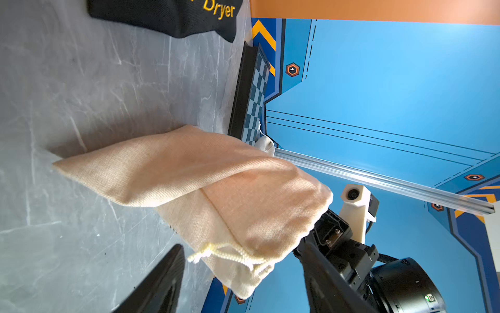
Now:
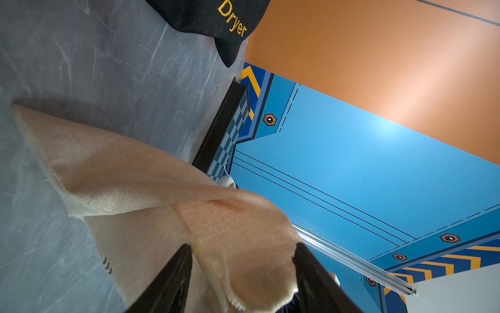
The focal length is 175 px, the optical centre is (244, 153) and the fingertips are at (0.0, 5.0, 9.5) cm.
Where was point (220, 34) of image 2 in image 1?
[212, 27]
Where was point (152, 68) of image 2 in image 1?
[171, 76]
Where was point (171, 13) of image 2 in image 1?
[170, 28]
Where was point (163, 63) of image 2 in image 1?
[178, 67]
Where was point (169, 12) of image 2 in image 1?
[168, 27]
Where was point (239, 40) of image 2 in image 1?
[231, 21]
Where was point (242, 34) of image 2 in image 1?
[232, 14]
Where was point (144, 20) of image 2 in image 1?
[153, 43]
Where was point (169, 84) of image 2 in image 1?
[187, 82]
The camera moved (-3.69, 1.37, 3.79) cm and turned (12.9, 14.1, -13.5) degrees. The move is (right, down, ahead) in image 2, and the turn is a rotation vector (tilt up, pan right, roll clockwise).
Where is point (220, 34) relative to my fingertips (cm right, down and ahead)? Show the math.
In image 1: (212, 27)
Lens distortion: small
With the camera's turn undone = (212, 27) rotated by (-12.9, -14.1, 13.5) degrees = (197, 66)
Disparity in y = 66 - 34 = 32 px
Pixels from centre = 66 - 153 = -87 px
Depth = (focal length * move down - pixels from centre * move ahead) / disparity = (175 * 1.37 - (-87) * 3.79) / 32 = (239.75 - (-329.73)) / 32 = 569.48 / 32 = 17.8 cm
Right of the camera: about -2.4 cm
Down from the camera: about -11.3 cm
Offset = (right, down, depth) - fingertips = (-2.4, -11.3, 17.8) - (0.0, 5.0, 9.5) = (-2.4, -16.3, 8.3) cm
Is that point where the fingertips would close? no
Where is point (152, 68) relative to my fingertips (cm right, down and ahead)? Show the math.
In image 1: (171, 76)
Lens distortion: small
With the camera's turn undone = (171, 76) rotated by (-12.9, -14.1, 13.5) degrees = (141, 93)
Disparity in y = 93 - 68 = 25 px
Pixels from centre = 93 - 153 = -60 px
Depth = (focal length * move down - pixels from centre * move ahead) / disparity = (175 * 1.37 - (-60) * 3.79) / 25 = (239.75 - (-227.4)) / 25 = 467.15 / 25 = 18.7 cm
Right of the camera: about -9.8 cm
Down from the camera: about -8.5 cm
Offset = (right, down, depth) - fingertips = (-9.8, -8.5, 18.7) - (0.0, 5.0, 9.5) = (-9.8, -13.5, 9.2) cm
Is that point where the fingertips would close? no
